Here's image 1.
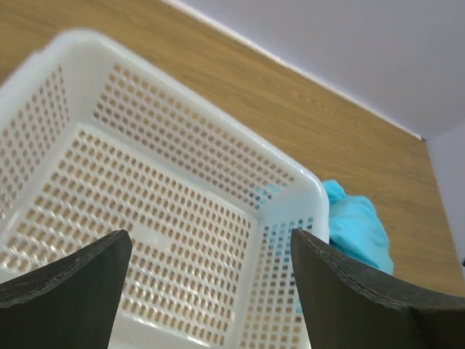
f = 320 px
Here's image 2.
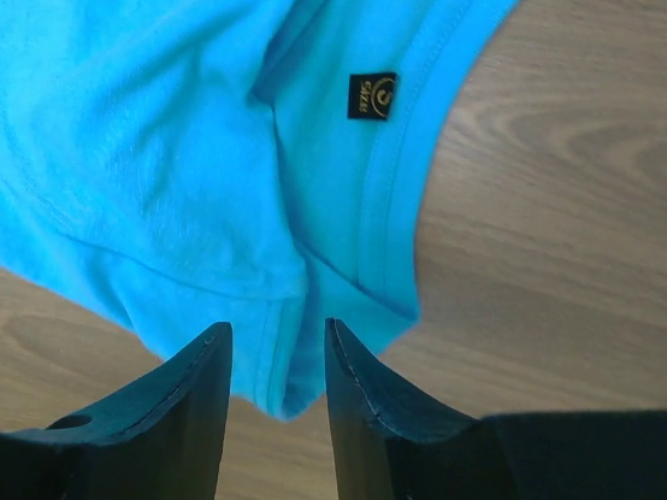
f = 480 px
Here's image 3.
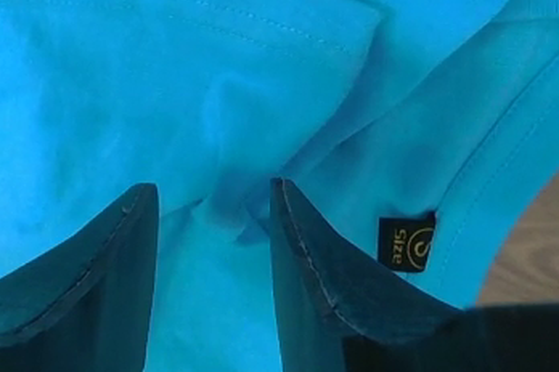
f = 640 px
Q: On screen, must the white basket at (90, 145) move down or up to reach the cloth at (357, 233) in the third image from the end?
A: down
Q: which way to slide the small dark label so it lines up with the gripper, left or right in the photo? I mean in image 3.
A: left
